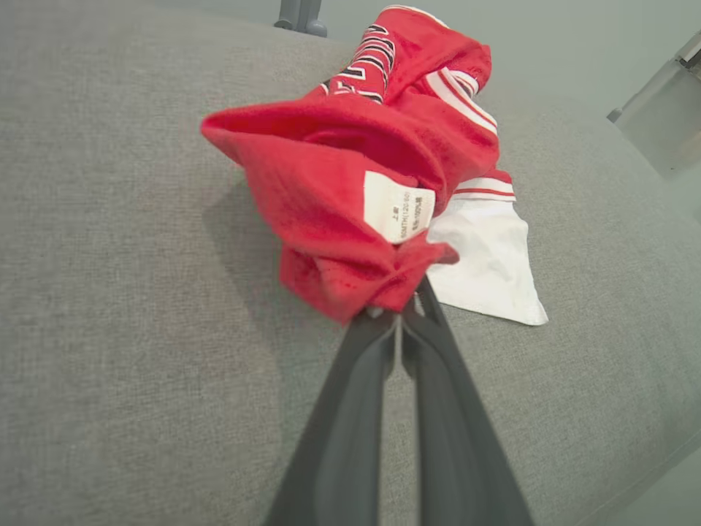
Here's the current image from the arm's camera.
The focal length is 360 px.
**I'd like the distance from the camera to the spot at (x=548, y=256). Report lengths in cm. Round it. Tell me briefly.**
From the lens, the spot at (x=548, y=256) is about 29cm away.

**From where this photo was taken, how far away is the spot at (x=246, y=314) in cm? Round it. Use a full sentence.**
Looking through the camera, the spot at (x=246, y=314) is about 19cm away.

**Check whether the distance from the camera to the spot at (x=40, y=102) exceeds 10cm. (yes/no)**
yes

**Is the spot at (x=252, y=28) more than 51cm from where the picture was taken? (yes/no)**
no

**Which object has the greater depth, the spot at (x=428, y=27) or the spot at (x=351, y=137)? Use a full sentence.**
Between the spot at (x=351, y=137) and the spot at (x=428, y=27), the one that lies farther from the camera is the spot at (x=428, y=27).

